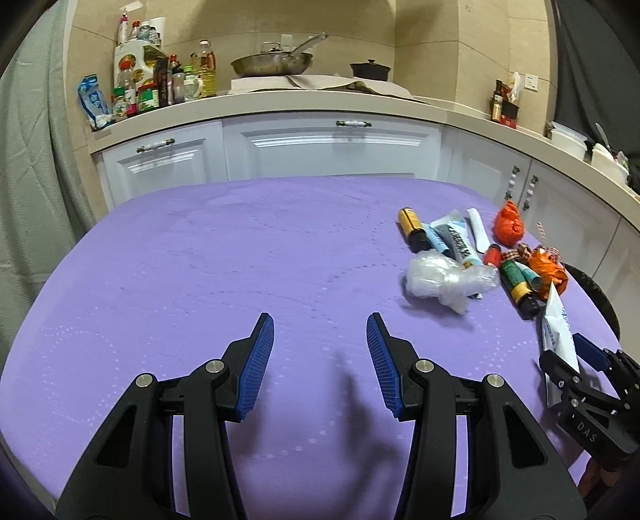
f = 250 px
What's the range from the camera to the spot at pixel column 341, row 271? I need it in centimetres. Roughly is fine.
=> 23 cm
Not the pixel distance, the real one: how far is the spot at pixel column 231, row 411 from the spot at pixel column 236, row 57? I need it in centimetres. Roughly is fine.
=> 131 cm
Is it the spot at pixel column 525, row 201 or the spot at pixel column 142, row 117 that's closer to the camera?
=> the spot at pixel column 142, row 117
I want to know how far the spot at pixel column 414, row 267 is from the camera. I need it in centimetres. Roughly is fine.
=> 20 cm
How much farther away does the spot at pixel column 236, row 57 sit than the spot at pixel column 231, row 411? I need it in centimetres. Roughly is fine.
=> 77 cm
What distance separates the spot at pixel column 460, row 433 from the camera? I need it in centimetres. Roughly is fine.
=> 11 cm
